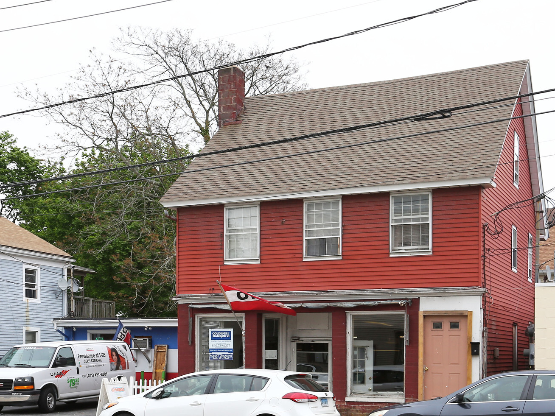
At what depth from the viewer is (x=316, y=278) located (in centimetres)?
1994

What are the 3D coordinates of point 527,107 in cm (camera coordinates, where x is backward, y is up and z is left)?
(-2350, 289, -717)

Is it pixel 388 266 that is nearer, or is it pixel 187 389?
pixel 187 389

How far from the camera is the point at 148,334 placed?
27579 millimetres

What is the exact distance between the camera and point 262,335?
67.7 ft

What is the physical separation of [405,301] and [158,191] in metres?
17.3

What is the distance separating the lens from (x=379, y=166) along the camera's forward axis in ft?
65.3

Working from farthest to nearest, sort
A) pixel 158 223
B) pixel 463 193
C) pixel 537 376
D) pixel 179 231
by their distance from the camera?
pixel 158 223 > pixel 179 231 > pixel 463 193 > pixel 537 376

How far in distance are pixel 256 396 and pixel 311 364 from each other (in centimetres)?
652

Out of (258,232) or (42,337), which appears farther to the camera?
(42,337)

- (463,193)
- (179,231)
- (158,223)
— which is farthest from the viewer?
(158,223)

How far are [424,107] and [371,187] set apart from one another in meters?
3.64

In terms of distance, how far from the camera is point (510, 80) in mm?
21611

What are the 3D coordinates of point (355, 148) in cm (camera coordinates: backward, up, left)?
(-2112, 154, -201)

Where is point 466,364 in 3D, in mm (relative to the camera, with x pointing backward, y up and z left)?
(-17875, -3450, -4179)

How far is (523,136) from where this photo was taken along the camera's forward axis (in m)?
24.6

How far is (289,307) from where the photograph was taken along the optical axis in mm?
19943

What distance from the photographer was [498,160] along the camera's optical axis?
61.7ft

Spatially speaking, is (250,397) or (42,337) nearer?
(250,397)

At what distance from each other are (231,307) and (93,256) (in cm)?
2077

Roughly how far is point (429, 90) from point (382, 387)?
8.46 m

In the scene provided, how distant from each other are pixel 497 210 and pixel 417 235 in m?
2.68

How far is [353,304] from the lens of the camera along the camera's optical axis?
1912 centimetres
